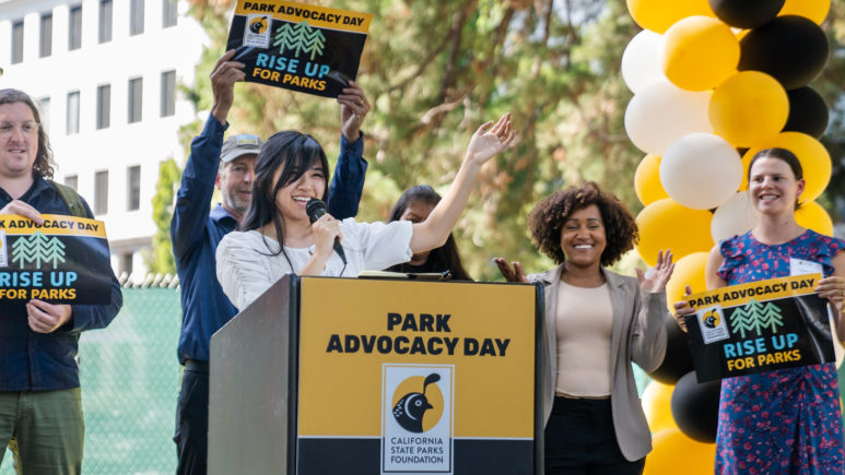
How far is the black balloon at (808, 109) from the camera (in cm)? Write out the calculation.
Opposite edges: (806, 85), (806, 134)
Real size across the line of sight ≈ 23.0 cm
Size in the image = 134 - 85 = 49 px
Focal length ≈ 1310 px
Depth = focal length × real size / size in the image = 1310 × 23.0 / 49 = 614.9 cm
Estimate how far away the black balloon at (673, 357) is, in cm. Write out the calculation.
Opposite edges: (674, 318), (653, 379)
Real size across the line of sight ≈ 28.6 cm
Size in the image = √((674 - 653)² + (379 - 318)²) = 65 px
Depth = focal length × real size / size in the image = 1310 × 28.6 / 65 = 576.4 cm
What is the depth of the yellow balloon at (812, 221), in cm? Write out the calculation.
Opposite edges: (794, 213), (833, 228)
Real size across the line of sight ≈ 19.0 cm
Size in the image = √((833 - 794)² + (228 - 213)²) = 42 px
Depth = focal length × real size / size in the image = 1310 × 19.0 / 42 = 592.6 cm
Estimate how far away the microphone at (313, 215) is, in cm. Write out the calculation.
Opposite edges: (319, 199), (345, 265)
Real size across the line of sight ≈ 19.4 cm
Size in the image = √((345 - 319)² + (265 - 199)²) = 71 px
Depth = focal length × real size / size in the image = 1310 × 19.4 / 71 = 357.9 cm
